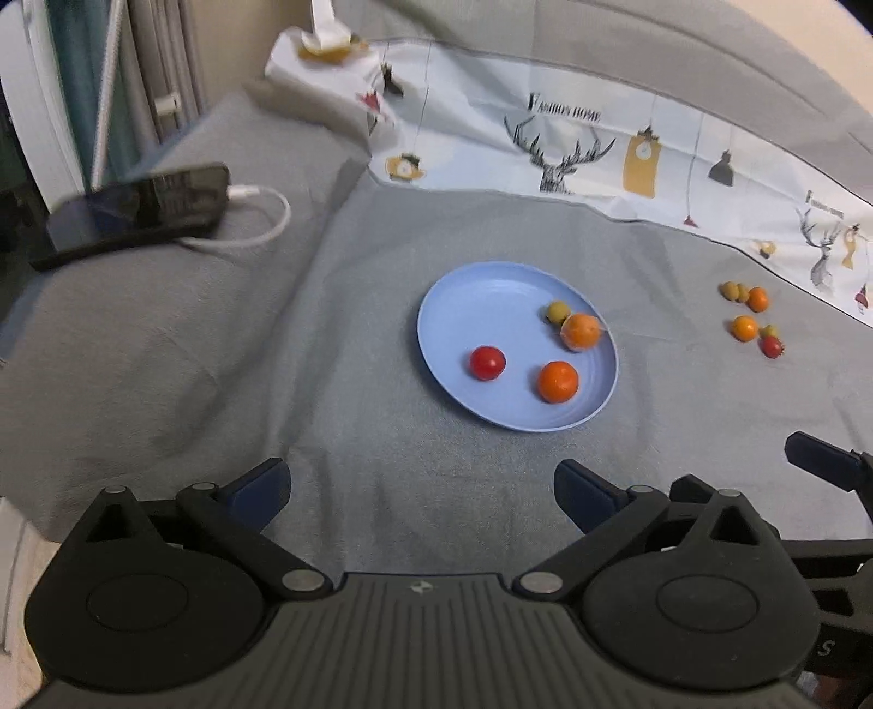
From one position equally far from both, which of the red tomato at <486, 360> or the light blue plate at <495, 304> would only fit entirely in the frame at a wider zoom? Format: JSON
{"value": "the light blue plate"}

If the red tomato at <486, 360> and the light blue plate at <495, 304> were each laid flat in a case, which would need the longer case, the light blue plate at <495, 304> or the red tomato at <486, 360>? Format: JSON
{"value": "the light blue plate"}

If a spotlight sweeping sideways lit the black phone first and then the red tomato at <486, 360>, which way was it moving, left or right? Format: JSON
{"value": "right"}

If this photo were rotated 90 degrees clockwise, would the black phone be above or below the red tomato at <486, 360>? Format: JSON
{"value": "above"}

